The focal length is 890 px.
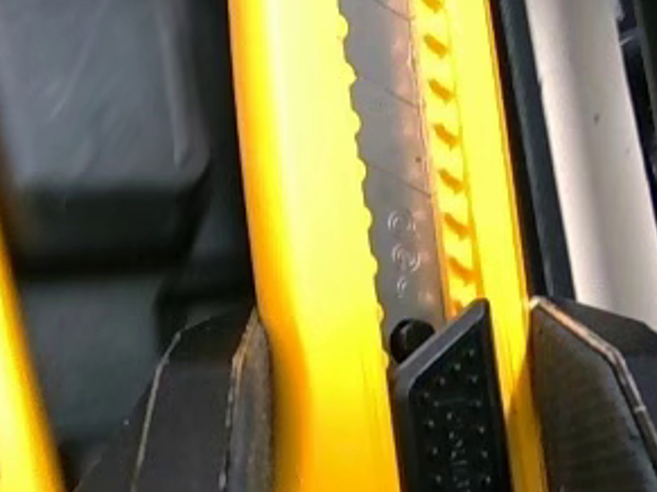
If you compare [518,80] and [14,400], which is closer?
[14,400]

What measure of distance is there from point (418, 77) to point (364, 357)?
0.035 m

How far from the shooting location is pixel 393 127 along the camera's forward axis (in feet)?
0.338

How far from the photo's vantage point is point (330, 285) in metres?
0.093

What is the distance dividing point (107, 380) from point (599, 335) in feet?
0.168

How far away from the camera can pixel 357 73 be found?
102 millimetres

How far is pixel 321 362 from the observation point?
8.9 cm

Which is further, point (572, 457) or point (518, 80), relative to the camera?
point (518, 80)

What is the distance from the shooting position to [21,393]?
0.291 ft

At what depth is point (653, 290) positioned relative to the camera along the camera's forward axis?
131 millimetres

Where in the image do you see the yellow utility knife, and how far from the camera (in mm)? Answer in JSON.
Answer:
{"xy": [378, 150], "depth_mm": 101}

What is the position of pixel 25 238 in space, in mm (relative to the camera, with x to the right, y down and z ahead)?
(-32, -1, 95)

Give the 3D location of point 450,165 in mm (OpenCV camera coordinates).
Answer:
(14, -9, 104)

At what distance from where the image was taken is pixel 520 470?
90mm

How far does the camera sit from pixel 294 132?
97mm

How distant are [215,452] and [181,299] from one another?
36 millimetres

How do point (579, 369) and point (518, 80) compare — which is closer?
point (579, 369)

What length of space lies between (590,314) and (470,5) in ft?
0.141
